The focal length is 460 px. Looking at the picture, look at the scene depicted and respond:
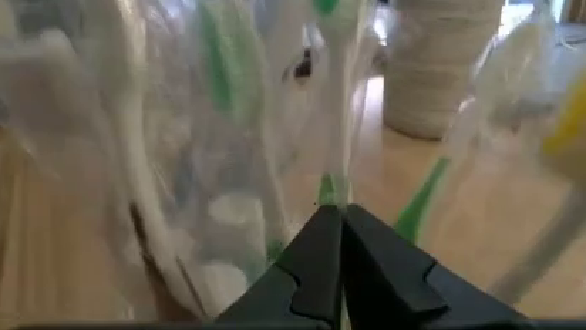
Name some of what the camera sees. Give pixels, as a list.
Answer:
- wrapped brushes (222, 100)

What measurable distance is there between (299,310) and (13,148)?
488 millimetres

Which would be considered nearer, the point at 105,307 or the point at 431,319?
the point at 431,319

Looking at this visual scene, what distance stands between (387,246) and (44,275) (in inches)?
11.08

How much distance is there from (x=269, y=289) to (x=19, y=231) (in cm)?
33.5

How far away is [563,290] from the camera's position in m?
0.269

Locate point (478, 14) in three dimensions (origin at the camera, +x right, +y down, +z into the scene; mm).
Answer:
(166, -134, 399)

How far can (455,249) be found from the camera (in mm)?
309

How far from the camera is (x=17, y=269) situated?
0.300m

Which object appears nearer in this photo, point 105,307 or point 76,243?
point 105,307

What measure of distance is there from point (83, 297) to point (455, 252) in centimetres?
23.5

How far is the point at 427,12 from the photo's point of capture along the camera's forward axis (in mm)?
413

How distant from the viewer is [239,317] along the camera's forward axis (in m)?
0.059

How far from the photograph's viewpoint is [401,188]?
0.381 meters

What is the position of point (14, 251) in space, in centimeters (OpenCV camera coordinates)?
(-19.0, 5.9, 31.8)

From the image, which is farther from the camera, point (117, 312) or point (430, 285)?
point (117, 312)

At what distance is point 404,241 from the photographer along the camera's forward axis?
8.3 cm

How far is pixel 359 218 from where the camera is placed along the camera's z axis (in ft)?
0.311
